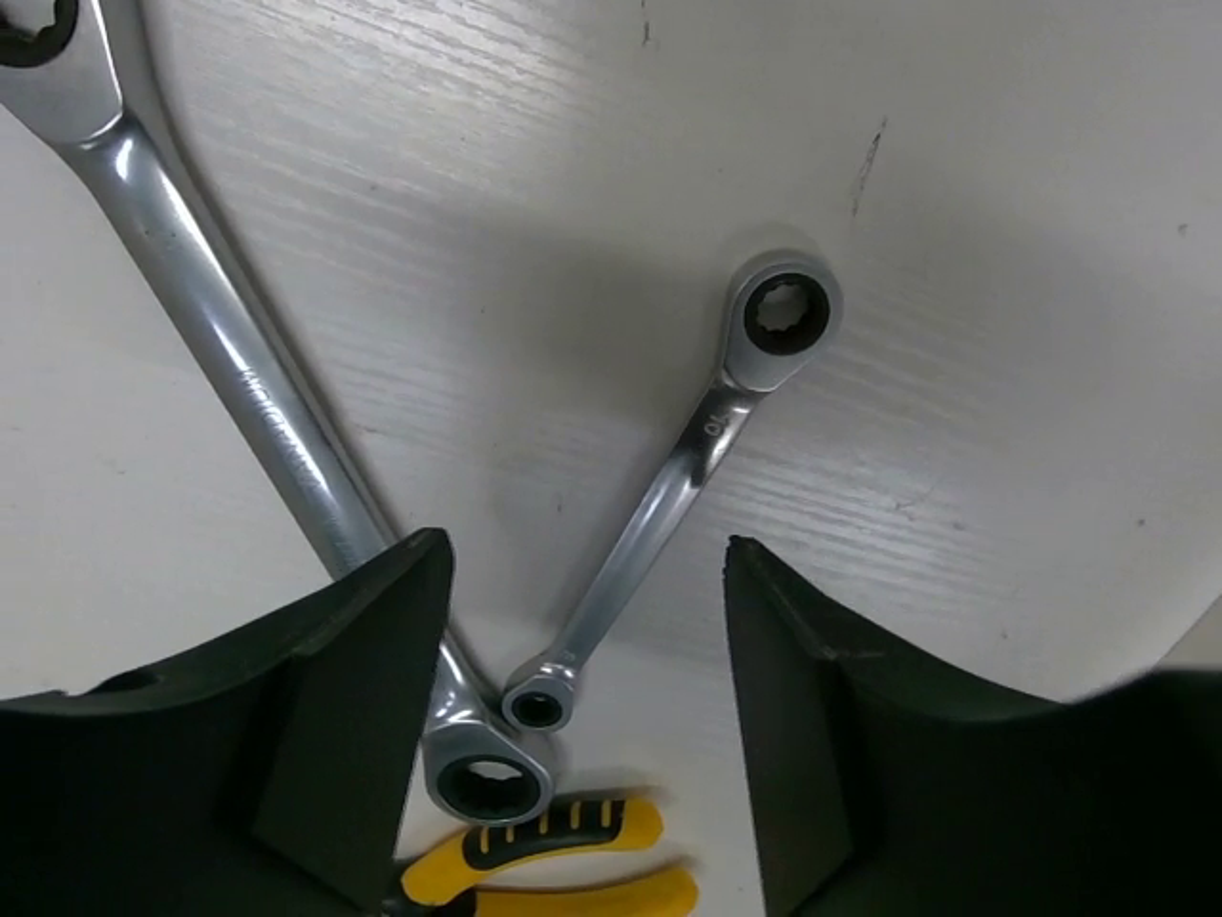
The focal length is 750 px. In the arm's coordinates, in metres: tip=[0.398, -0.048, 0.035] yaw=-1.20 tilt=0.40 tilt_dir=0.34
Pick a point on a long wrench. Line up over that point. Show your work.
Long wrench: at (251, 409)
Spot straight below the gripper: (583, 495)
Gap right in the image ≈ -0.069 m
Gap up in the image ≈ 0.023 m
Image right, in the arm's axes = (cos(yaw), sin(yaw)) = (cos(-1.20), sin(-1.20)) = (0.362, -0.932)
Image up, in the arm's axes = (-sin(yaw), cos(yaw)) = (0.932, 0.362)
Move = gap right · image right + gap up · image up = -0.069 · (0.362, -0.932) + 0.023 · (0.932, 0.362) = (-0.004, 0.073) m
Target = tip + move = (0.398, -0.048) + (-0.004, 0.073) = (0.394, 0.025) m
Length of the move = √((-0.004)² + 0.073²) = 0.073 m
Lined up already (within 0.02 m)? 0.073 ≥ 0.02, so no
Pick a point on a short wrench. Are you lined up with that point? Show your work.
Short wrench: at (678, 501)
Spot straight below the gripper: (583, 495)
Gap right in the image ≈ 0.021 m
Gap up in the image ≈ 0.001 m
Image right, in the arm's axes = (cos(yaw), sin(yaw)) = (cos(-1.20), sin(-1.20)) = (0.362, -0.932)
Image up, in the arm's axes = (-sin(yaw), cos(yaw)) = (0.932, 0.362)
Move = gap right · image right + gap up · image up = 0.021 · (0.362, -0.932) + 0.001 · (0.932, 0.362) = (0.009, -0.019) m
Target = tip + move = (0.398, -0.048) + (0.009, -0.019) = (0.407, -0.067) m
Length of the move = √(0.009² + (-0.019)²) = 0.021 m
Lined up (within 0.02 m)? 0.021 ≥ 0.02, so no
